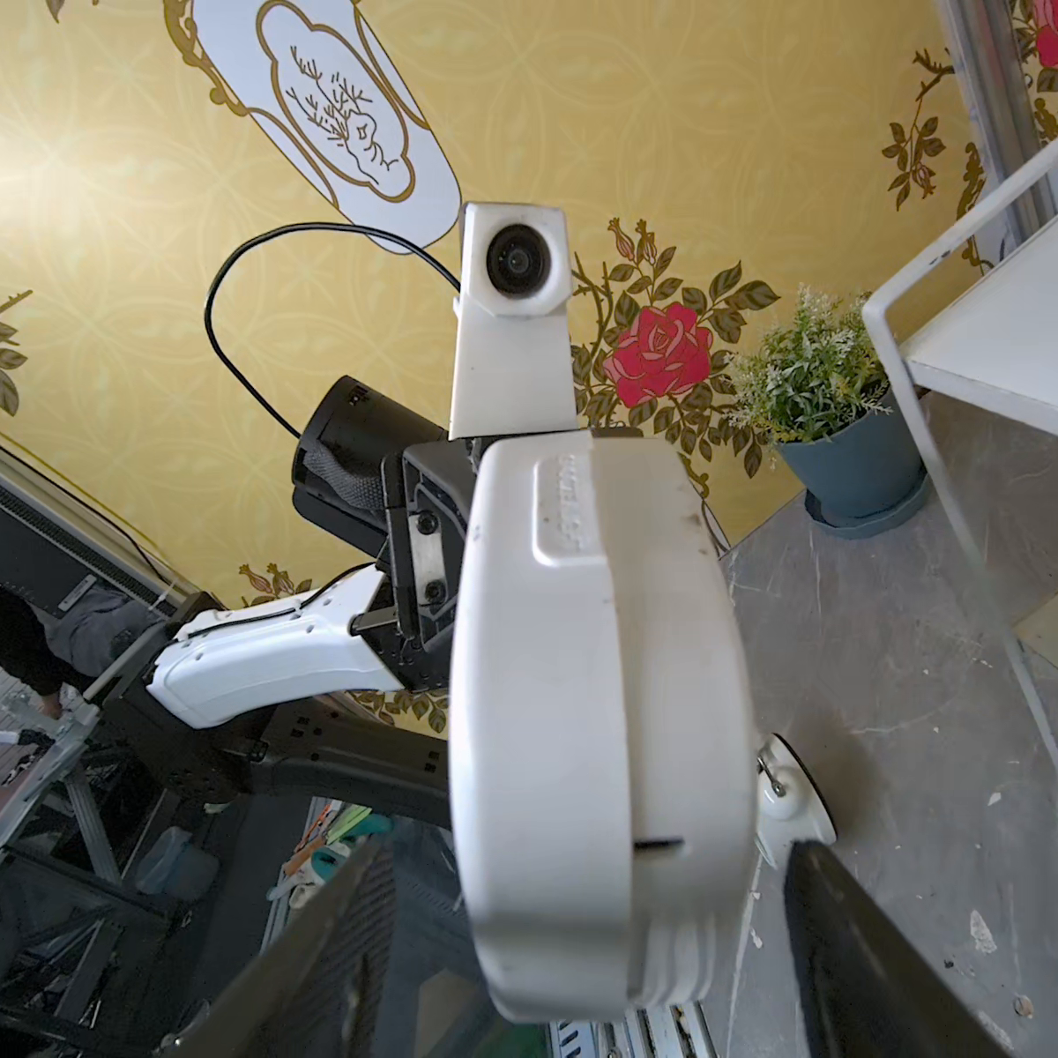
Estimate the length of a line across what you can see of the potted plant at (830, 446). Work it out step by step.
Real size ≈ 21.7 cm
Edge pixels: (786, 324), (863, 536)
Apparent size = √((863 − 786)² + (536 − 324)²) = 226 px
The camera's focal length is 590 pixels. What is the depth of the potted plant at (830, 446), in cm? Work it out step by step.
Depth = focal length × real size / apparent size = 590 × 21.7 / 226 = 56.7 cm
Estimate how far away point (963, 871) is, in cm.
39.4
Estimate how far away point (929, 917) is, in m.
0.389
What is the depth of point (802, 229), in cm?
67.8
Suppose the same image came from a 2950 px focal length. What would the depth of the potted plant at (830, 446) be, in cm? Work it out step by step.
Depth = focal length × real size / apparent size = 2950 × 21.7 / 226 = 283.3 cm
